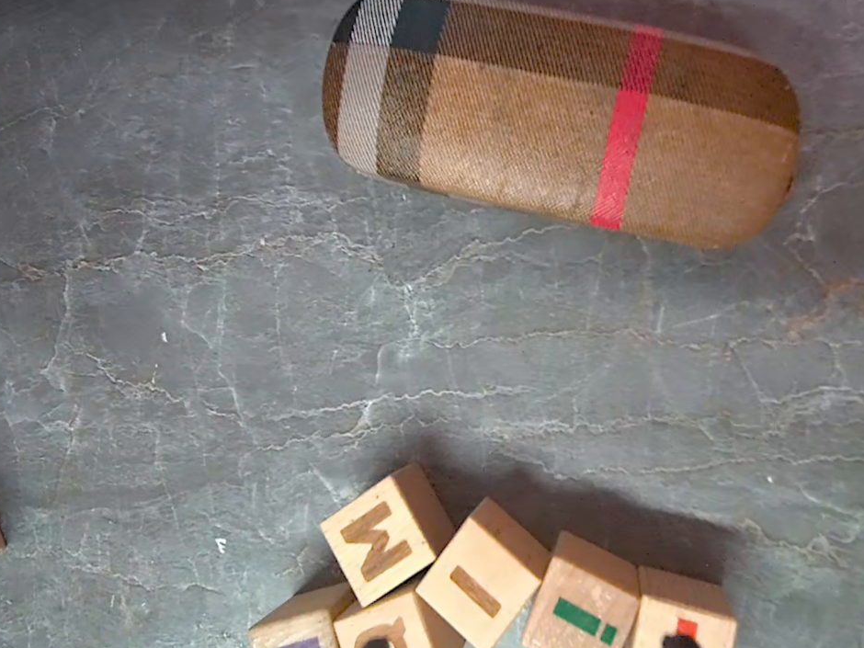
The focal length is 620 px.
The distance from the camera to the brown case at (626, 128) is 0.192 meters.
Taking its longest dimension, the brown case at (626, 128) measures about 0.158 meters.
